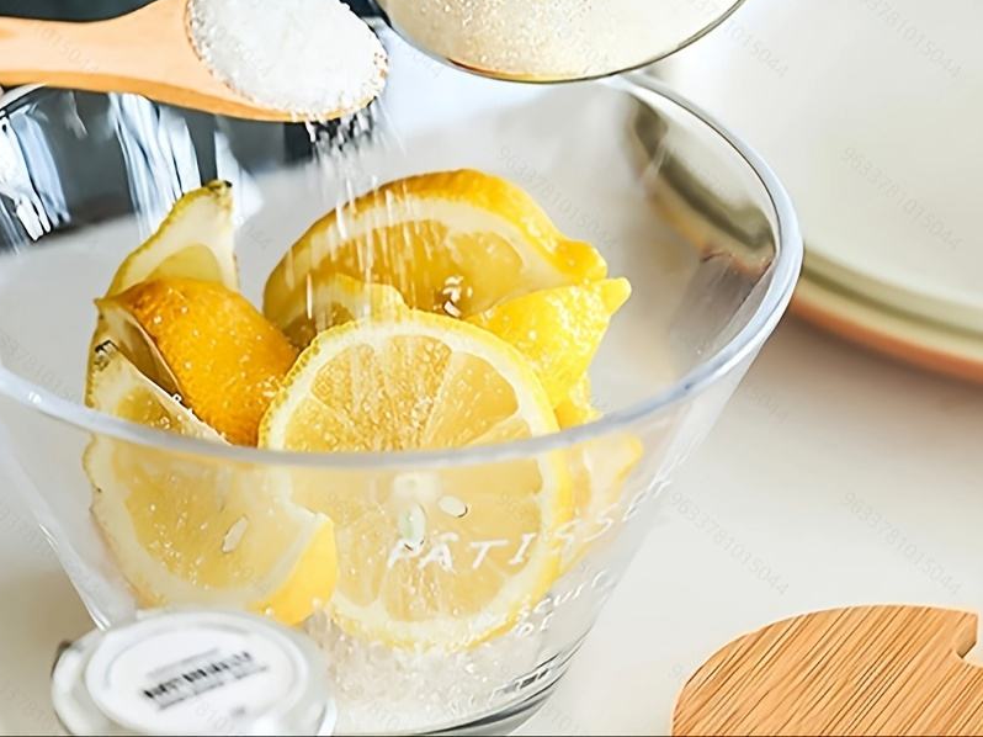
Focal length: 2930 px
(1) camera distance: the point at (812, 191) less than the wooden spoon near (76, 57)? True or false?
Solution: False.
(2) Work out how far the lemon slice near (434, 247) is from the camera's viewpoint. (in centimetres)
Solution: The depth is 59.4 centimetres.
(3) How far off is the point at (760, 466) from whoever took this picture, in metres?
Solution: Estimated at 0.625 metres.
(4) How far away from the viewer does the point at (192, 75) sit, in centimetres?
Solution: It's 55.4 centimetres away.
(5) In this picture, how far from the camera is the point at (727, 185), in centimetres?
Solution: The point at (727, 185) sits about 59.1 centimetres away.
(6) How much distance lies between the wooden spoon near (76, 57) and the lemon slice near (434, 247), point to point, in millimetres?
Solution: Straight line: 93 millimetres.
